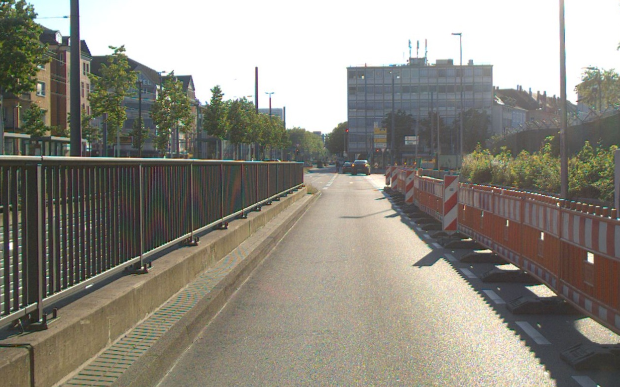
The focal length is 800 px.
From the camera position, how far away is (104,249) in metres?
6.38

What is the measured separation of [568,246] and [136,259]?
4271 mm

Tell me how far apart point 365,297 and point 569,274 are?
7.41 feet

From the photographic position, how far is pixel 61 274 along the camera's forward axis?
5470 mm

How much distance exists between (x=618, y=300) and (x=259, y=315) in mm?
3359

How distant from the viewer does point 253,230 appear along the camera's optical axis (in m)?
14.7

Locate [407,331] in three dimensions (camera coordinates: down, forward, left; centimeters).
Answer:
(120, 733, -89)

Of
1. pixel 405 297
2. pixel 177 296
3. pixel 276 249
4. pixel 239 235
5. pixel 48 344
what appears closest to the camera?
pixel 48 344

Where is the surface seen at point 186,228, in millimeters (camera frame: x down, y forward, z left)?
(398, 9687, 1457)

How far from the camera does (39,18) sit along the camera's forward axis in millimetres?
19727

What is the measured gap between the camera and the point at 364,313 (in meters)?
8.13

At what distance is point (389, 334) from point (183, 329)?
6.01 feet

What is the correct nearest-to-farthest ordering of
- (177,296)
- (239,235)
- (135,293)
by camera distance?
(135,293) < (177,296) < (239,235)

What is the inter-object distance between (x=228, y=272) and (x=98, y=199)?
12.3 feet

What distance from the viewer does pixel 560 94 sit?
17960 millimetres

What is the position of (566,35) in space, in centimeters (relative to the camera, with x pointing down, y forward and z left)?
(-346, 1799, -589)

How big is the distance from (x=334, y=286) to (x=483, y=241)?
4.65 m

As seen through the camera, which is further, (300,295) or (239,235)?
(239,235)

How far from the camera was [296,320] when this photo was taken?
779 cm

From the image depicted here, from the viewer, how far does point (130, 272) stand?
7406mm

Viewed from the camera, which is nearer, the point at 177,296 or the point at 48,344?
the point at 48,344

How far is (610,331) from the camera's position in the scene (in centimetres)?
714

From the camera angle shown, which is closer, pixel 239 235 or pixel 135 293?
pixel 135 293
